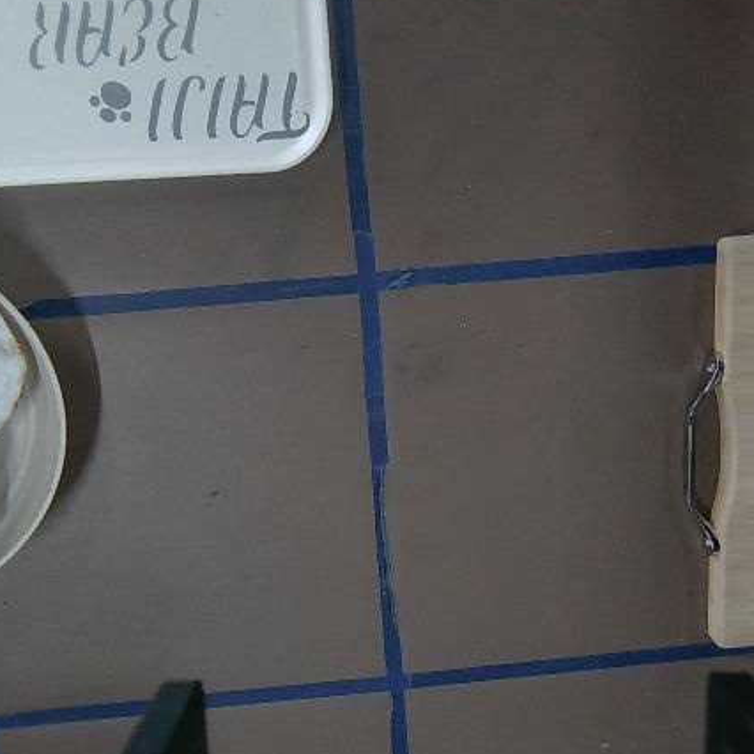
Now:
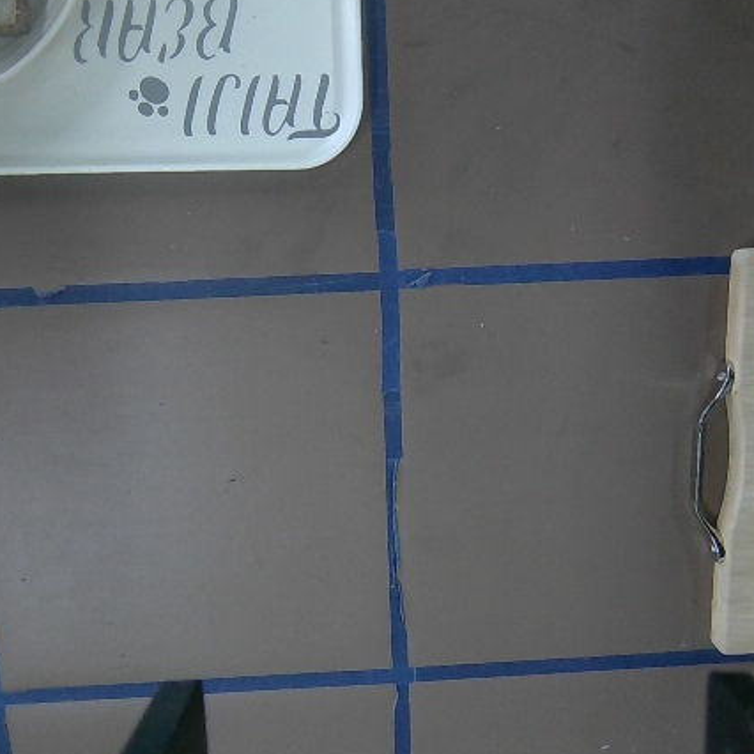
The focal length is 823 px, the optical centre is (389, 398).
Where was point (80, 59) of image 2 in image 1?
[37, 65]
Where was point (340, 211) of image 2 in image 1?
[314, 213]
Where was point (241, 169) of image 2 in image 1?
[210, 173]
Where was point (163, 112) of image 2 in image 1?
[126, 117]
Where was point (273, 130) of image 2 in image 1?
[241, 132]
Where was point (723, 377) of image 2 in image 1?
[712, 369]
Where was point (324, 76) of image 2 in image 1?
[292, 75]
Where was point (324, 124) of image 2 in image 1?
[294, 124]
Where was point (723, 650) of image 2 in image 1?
[720, 644]
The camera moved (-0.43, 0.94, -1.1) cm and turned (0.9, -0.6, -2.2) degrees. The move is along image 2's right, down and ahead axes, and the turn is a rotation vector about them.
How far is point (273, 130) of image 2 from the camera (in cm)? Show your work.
Match in image 1: (241, 132)
Lens distortion: small
Corrected for the turn = (241, 132) rotated by (-0.9, 0.6, 2.2) degrees = (261, 141)
Parallax in x = 261 - 273 = -12 px
Pixels from centre = 261 - 389 = -128 px
Depth = (focal length · move right - pixels from centre · move ahead) / parallax = (823 · (-0.43) - (-128) · (-1.1)) / (-12) = (-353.89 - 140.8) / (-12) = -494.69 / (-12) = 41.2 cm
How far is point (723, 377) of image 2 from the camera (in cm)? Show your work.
Match in image 1: (712, 369)
Lens distortion: small
Corrected for the turn = (712, 369) rotated by (-0.9, 0.6, 2.2) degrees = (723, 394)
Parallax in y = 394 - 377 = 17 px
Pixels from centre = 394 - 398 = -4 px
Depth = (focal length · move down - pixels from centre · move ahead) / parallax = (823 · 0.94 - (-4) · (-1.1)) / 17 = (773.62 - 4.4) / 17 = 769.22 / 17 = 45.2 cm
